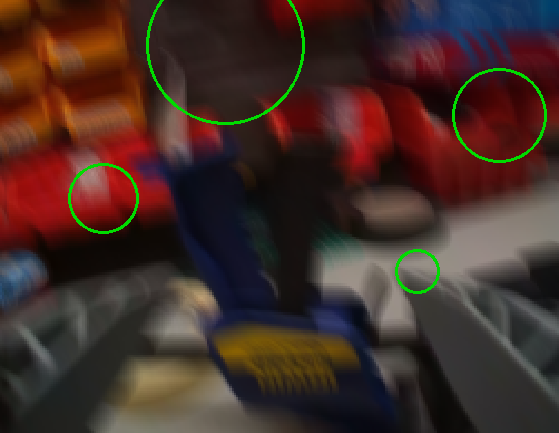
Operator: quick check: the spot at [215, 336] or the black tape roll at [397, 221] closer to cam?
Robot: spot at [215, 336]
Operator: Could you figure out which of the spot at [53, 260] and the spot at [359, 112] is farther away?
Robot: spot at [53, 260]
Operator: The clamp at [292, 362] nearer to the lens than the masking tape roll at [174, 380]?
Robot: Yep.
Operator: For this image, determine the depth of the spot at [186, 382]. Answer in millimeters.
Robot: 209
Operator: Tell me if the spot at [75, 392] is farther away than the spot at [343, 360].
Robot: Nope.
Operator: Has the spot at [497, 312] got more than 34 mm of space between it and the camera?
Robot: Yep.
